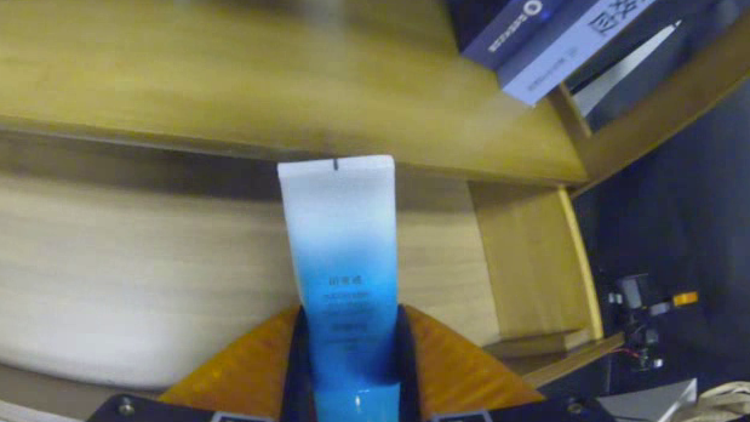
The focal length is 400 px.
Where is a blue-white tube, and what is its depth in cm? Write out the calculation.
Position in the image: (341, 283)
Endpoints: (302, 302), (398, 294)
Span in pixels = √((398 - 302)² + (302 - 294)²) = 96 px
True span ≈ 3.2 cm
Depth = focal length · true span / span in pixels = 400 · 3.2 / 96 = 13.3 cm
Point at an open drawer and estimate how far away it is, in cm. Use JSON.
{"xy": [57, 258], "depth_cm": 19.9}
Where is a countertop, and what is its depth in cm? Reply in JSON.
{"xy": [202, 52], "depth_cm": 19.6}
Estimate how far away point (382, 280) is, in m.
0.125
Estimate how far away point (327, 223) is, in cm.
12.4
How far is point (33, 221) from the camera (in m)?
0.201
